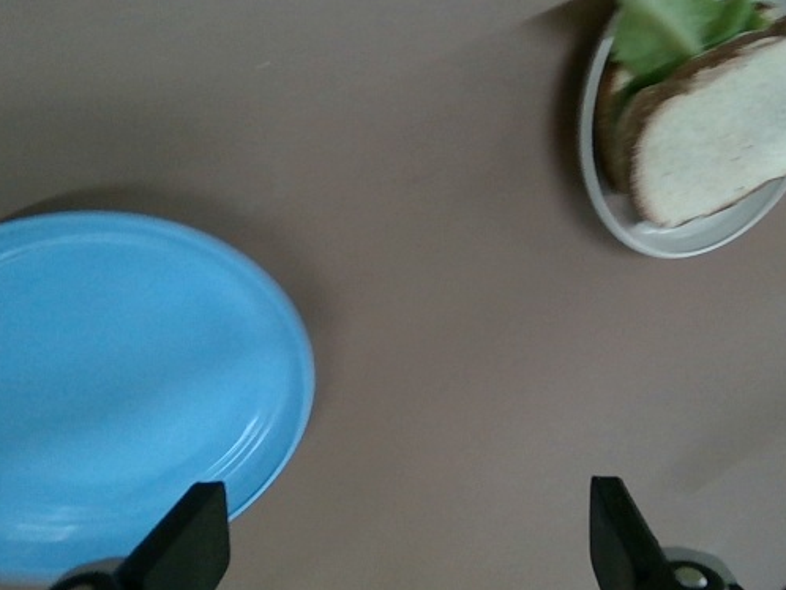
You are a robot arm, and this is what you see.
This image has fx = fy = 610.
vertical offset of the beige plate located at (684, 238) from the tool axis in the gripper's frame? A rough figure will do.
Up: 5 centimeters.
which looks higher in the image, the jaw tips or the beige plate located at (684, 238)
The beige plate located at (684, 238).
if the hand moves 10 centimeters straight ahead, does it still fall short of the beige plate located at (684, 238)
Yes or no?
Yes.
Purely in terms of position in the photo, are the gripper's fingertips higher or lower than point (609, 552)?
Higher.
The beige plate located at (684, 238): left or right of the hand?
Right.
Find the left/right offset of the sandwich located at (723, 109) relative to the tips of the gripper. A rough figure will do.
Right: 16 centimeters.
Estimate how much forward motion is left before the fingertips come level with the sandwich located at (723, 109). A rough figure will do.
19 centimeters.
